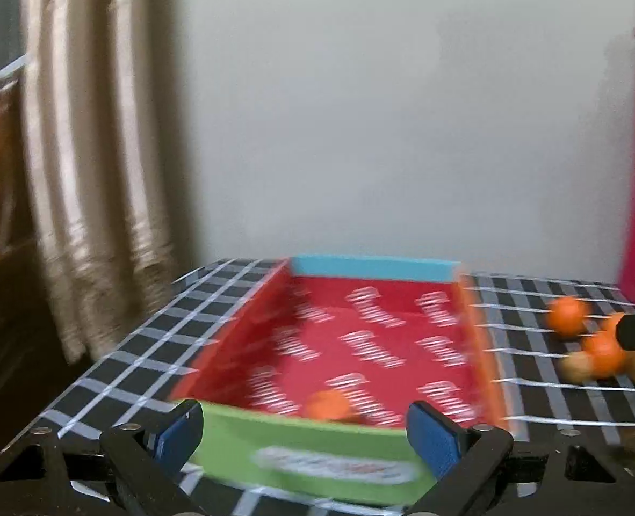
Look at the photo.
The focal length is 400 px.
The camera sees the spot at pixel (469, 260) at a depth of 21.6 in.
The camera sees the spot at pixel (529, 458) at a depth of 3.1 in.
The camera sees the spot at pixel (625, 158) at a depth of 17.3 in.
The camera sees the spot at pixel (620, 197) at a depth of 18.0 in.
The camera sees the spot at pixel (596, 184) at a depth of 18.3 in.
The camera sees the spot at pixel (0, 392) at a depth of 19.2 in.
